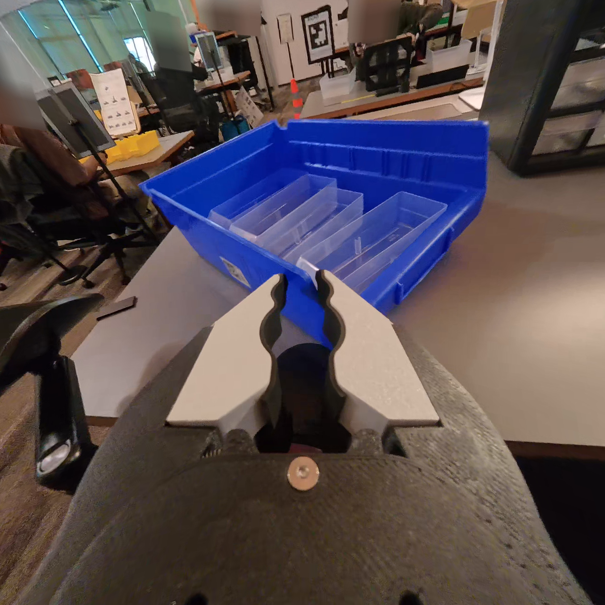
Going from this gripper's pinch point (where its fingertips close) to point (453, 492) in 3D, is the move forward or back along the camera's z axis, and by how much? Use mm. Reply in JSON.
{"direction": "back", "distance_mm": 105}

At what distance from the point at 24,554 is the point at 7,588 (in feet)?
0.268

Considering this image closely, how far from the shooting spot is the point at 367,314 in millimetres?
100

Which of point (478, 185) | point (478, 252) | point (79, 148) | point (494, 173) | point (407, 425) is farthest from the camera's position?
point (79, 148)

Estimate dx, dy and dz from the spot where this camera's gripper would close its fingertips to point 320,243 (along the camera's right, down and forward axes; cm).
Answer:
(1.7, -4.2, 9.7)

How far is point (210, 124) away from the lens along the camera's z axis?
11.772 ft

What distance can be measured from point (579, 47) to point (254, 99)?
6143 mm

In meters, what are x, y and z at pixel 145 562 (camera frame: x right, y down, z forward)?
(-0.025, 0.041, 0.040)

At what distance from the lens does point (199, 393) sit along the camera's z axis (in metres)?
0.070

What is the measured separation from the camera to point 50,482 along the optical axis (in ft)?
0.432

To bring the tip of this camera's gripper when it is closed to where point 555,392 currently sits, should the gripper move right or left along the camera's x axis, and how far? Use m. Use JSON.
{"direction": "right", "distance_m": 0.159}

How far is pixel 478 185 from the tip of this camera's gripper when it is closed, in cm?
19.9

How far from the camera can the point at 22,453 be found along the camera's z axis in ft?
3.868

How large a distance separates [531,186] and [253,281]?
13.79 inches

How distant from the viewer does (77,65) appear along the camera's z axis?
4.834m

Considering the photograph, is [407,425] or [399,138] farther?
[399,138]

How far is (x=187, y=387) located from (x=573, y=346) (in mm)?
243

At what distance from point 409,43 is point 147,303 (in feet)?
6.701

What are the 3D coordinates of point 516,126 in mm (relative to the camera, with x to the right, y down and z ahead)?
(254, -208, 301)

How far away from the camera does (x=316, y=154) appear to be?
0.338 metres

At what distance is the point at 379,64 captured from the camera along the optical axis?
60.70 inches

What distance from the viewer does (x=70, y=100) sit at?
137.3cm

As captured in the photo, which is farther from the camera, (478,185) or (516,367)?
(478,185)

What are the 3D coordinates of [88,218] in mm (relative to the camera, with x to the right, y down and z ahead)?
(-1433, -565, 1701)

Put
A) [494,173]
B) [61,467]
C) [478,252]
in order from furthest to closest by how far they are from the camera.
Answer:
[494,173] → [478,252] → [61,467]

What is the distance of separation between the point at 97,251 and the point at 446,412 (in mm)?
3174
